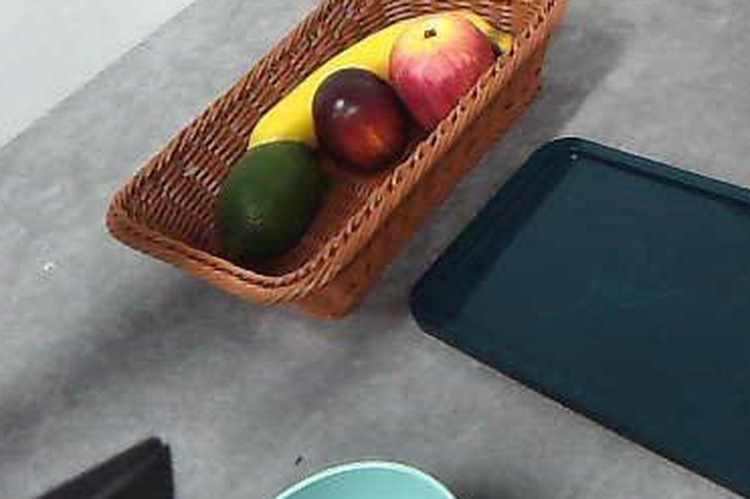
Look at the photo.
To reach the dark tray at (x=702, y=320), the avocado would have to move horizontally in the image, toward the right.
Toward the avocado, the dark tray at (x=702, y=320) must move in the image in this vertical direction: up.
